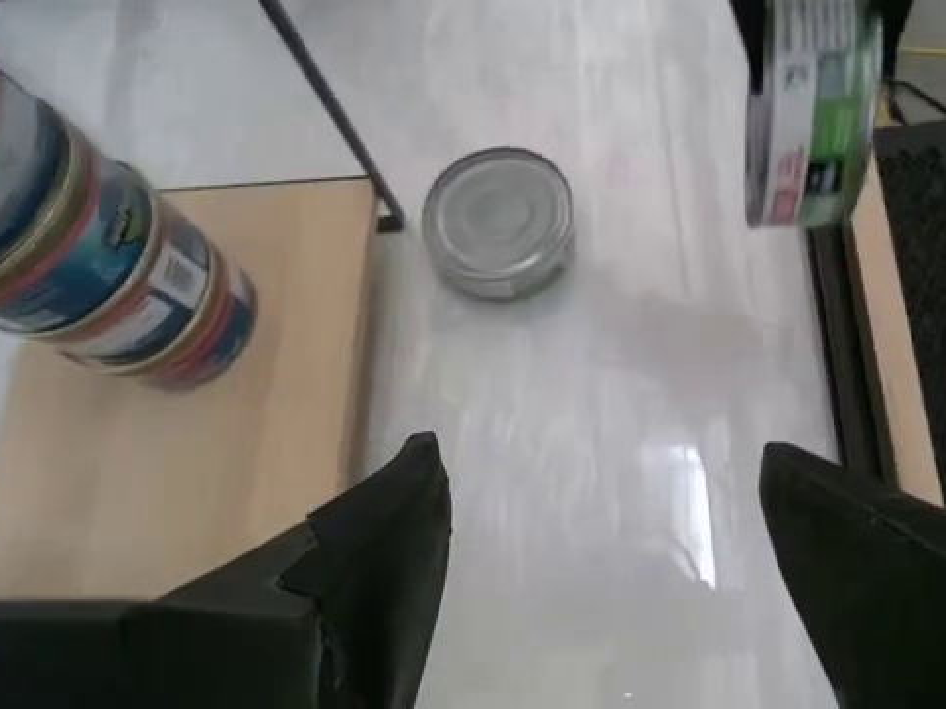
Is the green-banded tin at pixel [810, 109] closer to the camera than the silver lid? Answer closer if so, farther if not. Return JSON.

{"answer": "closer"}

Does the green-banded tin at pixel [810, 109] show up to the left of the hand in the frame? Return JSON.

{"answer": false}

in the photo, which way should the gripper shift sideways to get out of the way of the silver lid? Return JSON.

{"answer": "right"}

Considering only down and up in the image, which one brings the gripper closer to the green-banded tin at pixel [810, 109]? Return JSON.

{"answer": "up"}

